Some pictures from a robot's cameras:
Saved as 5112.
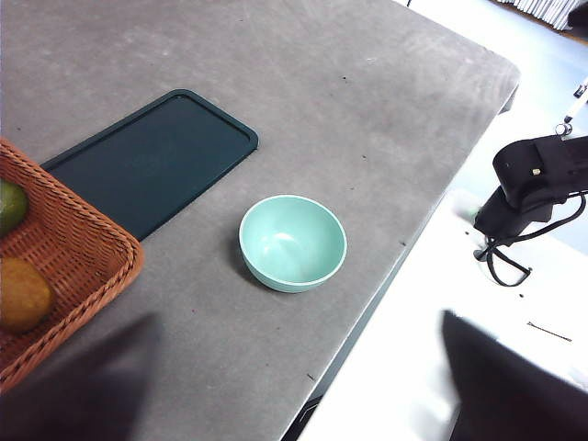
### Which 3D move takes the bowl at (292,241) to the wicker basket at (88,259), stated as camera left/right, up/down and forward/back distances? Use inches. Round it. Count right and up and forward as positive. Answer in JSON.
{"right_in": -8, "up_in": -1, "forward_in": -3}

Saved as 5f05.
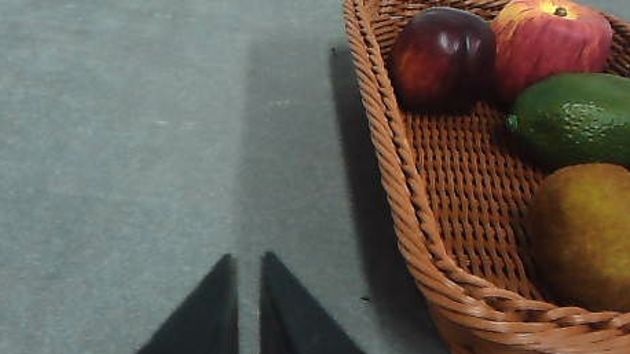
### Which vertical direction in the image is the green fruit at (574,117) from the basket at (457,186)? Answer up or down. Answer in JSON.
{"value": "up"}

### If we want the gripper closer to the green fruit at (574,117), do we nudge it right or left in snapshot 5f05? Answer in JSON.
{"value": "right"}

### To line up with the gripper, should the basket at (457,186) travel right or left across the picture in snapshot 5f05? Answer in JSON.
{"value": "left"}

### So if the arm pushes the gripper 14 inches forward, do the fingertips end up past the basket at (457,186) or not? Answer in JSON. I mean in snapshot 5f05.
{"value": true}

